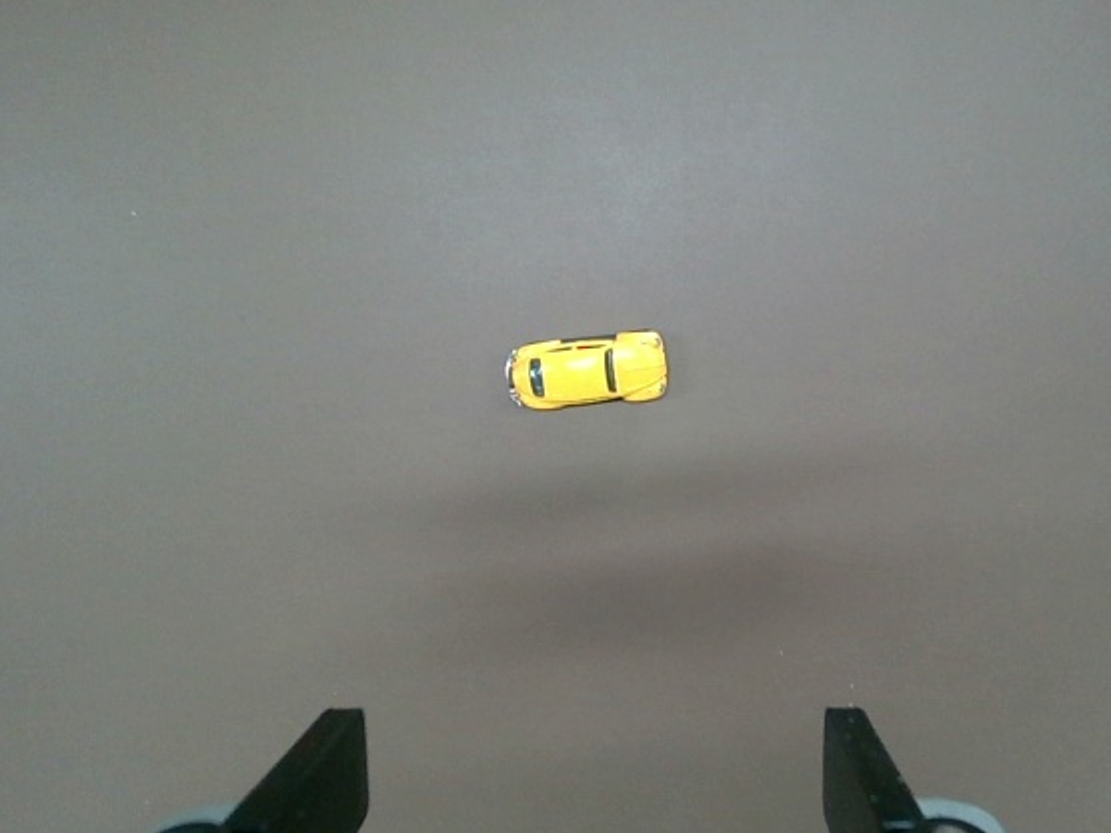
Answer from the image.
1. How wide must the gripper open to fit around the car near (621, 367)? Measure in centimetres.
Around 4.5 centimetres, I'd say.
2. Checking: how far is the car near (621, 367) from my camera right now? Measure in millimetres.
Close to 523 millimetres.
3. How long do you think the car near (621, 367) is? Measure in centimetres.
That's around 10.8 centimetres.
